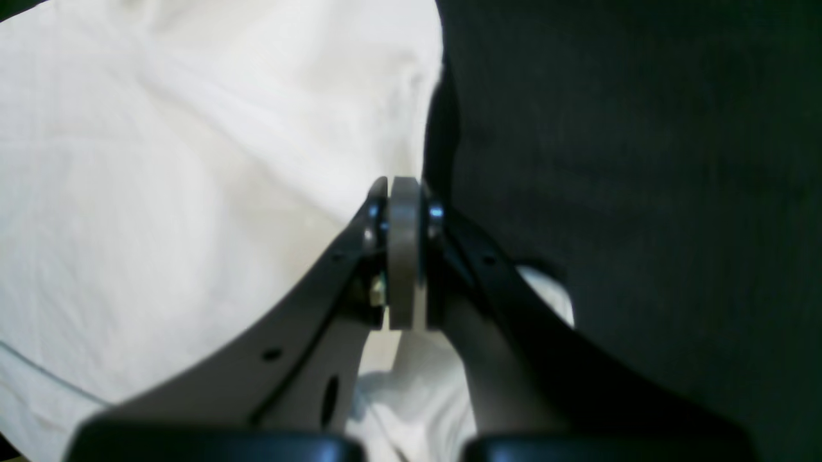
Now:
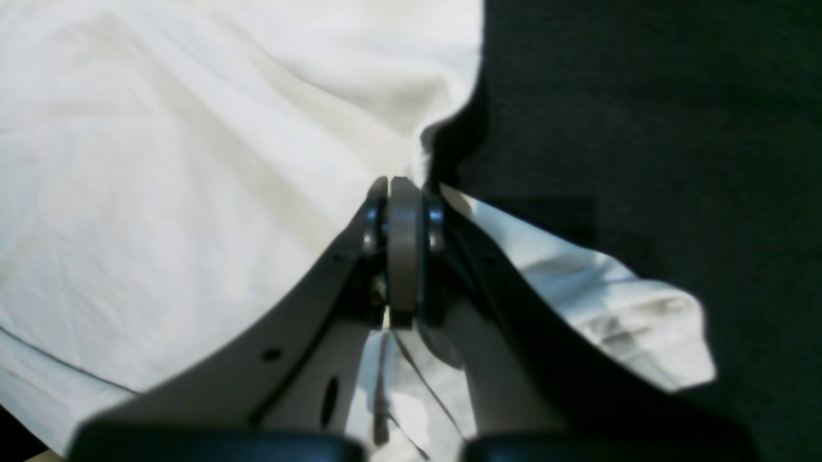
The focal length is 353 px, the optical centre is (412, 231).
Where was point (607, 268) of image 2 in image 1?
hidden
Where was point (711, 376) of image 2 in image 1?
hidden
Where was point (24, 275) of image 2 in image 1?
[1, 277]
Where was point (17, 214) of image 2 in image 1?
[5, 218]
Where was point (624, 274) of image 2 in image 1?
hidden
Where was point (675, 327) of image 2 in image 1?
hidden
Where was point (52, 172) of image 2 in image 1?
[48, 182]
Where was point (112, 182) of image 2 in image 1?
[104, 195]
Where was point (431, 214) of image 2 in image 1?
on the gripper
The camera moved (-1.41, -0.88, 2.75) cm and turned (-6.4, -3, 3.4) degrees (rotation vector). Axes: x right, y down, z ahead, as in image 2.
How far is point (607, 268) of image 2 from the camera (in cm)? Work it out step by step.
Match in image 1: hidden, so can't triangulate
Depth ≈ 12.5 cm
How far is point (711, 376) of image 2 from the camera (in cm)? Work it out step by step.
Match in image 1: hidden, so can't triangulate
Depth ≈ 12.4 cm
